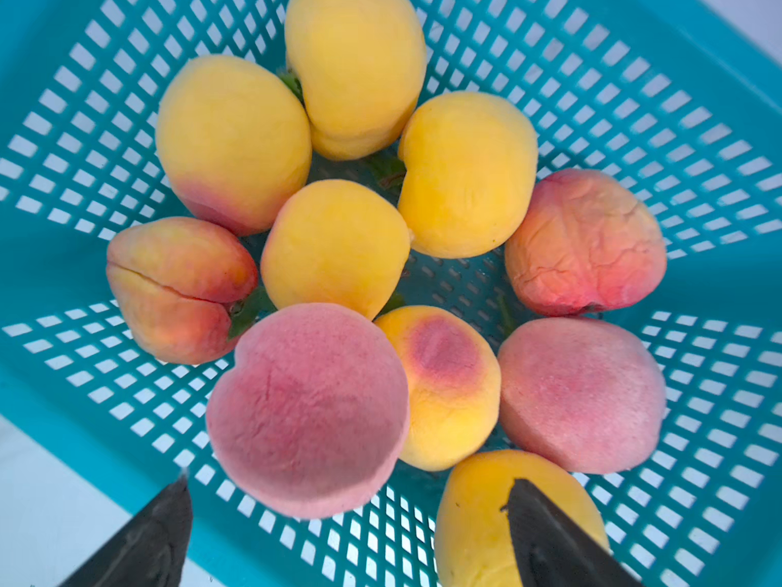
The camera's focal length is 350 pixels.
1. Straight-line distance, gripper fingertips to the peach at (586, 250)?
15.1 cm
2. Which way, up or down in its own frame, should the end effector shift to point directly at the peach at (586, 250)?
up
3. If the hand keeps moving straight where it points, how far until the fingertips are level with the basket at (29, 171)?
9.4 cm
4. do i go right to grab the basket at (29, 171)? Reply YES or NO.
NO
